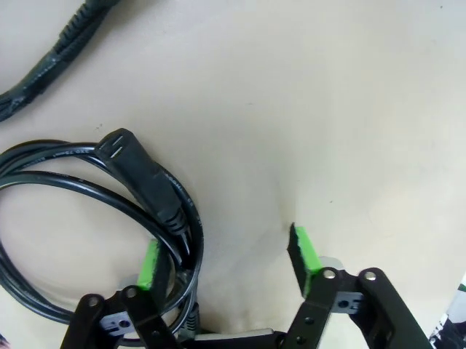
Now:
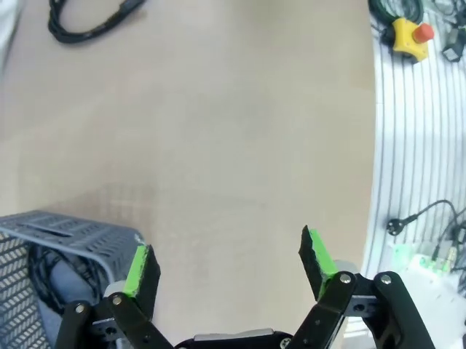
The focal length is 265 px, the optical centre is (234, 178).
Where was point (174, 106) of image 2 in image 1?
[305, 212]
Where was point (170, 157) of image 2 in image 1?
hidden
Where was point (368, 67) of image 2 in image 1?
out of view
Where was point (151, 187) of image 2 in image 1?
[277, 320]
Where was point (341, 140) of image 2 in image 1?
out of view
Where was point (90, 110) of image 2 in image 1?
[120, 257]
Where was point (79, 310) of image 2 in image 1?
on the gripper
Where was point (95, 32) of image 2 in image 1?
[39, 80]
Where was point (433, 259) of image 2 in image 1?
out of view
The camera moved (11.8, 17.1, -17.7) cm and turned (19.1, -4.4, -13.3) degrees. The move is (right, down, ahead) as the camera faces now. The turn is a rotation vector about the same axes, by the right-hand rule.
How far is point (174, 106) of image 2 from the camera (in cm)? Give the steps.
Match in image 1: (305, 212)
Lens distortion: small
Without the rotation = (305, 212) rotated by (-19.1, 4.4, 13.3) degrees = (315, 332)
Parallax in y = 332 − 106 = 226 px
Pixels from centre = 332 − 178 = 154 px
Depth = (focal length × move down − pixels from centre × move ahead) / parallax = (265 × 17.1 − 154 × (-17.7)) / 226 = (4531.5 − (-2725.8)) / 226 = 7257.3 / 226 = 32.1 cm
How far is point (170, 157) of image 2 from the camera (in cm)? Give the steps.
Match in image 1: hidden, so can't triangulate
Depth by eye ≈ 31.9 cm
